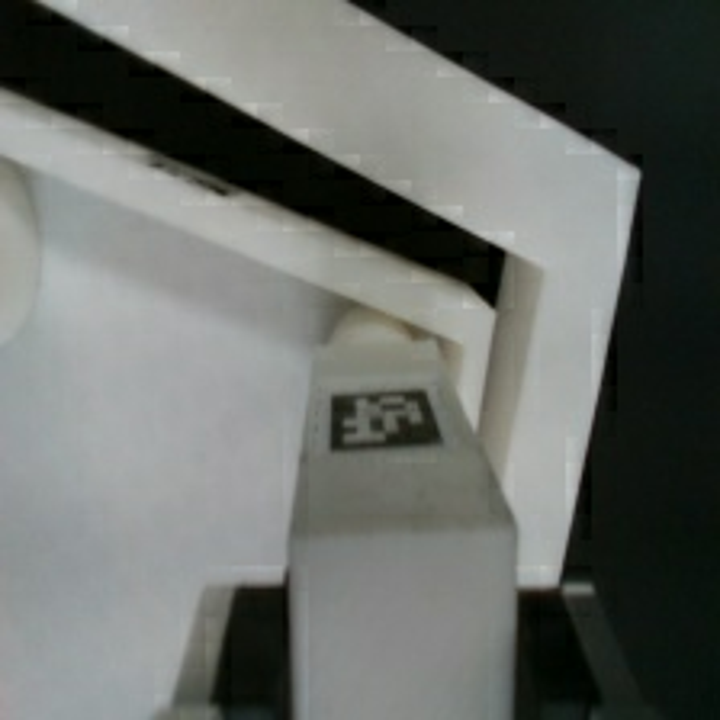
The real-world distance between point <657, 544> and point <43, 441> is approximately 197 millimetres.
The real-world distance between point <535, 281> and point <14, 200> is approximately 142 millimetres.
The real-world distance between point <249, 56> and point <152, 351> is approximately 62 millimetres.
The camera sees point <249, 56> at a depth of 120 millimetres.
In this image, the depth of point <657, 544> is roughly 171 millimetres.
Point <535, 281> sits 134 millimetres from the camera.
